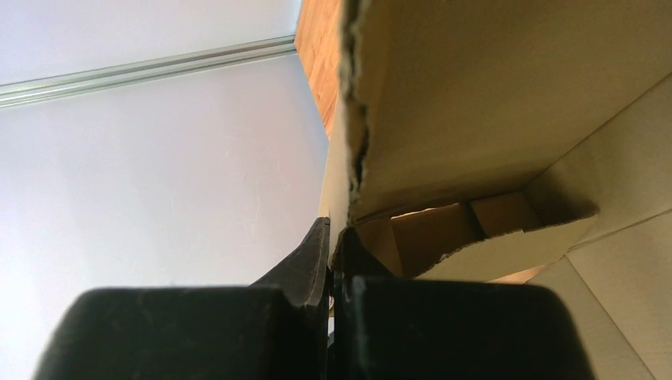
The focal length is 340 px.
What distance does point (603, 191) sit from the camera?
0.749ft

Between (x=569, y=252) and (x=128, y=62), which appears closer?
(x=569, y=252)

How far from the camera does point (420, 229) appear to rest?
0.24 meters

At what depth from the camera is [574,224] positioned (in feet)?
0.76

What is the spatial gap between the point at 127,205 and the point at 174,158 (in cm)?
13.1

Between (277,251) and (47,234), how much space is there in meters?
0.44

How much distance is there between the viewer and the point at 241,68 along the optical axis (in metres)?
0.78

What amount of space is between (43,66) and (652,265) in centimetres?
90.2

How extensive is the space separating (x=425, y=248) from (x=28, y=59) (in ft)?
2.52

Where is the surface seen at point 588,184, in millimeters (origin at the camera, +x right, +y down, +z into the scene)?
(179, -2, 236)

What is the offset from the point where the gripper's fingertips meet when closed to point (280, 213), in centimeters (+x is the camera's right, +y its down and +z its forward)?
(-10.8, 3.7, 59.4)

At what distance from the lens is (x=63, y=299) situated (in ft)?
2.05

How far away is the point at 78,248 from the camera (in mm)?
646

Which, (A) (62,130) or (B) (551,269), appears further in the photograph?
(A) (62,130)

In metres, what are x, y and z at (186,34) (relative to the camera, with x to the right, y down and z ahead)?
(-0.290, -0.305, 0.670)

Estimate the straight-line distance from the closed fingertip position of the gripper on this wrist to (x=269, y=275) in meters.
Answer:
0.06

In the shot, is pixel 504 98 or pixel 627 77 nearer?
pixel 504 98

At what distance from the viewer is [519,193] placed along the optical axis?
280 millimetres

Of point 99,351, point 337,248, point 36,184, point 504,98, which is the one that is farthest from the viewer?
point 36,184

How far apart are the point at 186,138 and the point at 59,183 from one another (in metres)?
0.25

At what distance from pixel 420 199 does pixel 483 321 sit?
19.5cm

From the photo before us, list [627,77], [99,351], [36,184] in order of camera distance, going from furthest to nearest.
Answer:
1. [36,184]
2. [627,77]
3. [99,351]

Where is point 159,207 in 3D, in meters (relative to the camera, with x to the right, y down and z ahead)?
(-0.353, 0.040, 0.691)

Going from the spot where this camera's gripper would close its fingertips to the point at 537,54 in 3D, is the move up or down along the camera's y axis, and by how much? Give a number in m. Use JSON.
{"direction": "up", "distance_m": 0.069}

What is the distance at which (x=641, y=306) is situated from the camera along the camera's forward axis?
0.23 m

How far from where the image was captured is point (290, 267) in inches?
3.58

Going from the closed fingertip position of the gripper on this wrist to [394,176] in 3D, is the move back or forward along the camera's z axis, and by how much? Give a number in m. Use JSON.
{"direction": "forward", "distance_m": 0.027}
